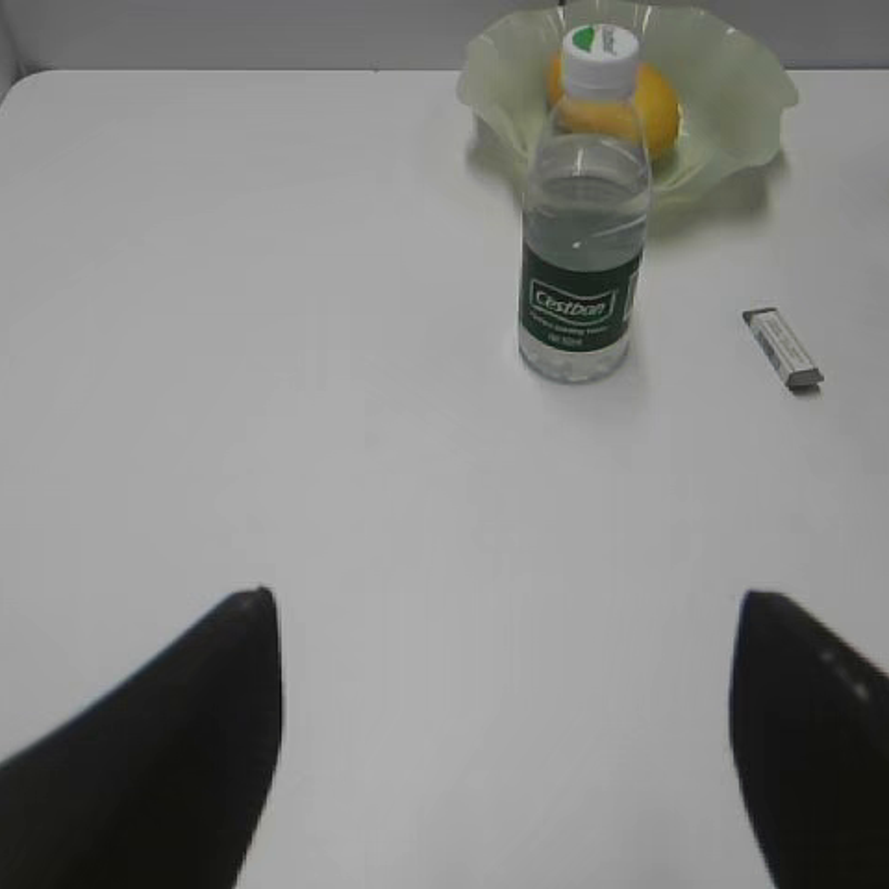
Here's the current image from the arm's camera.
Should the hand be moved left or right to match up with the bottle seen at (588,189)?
That's right.
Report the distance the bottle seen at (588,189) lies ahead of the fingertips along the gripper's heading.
It's 12.1 inches.
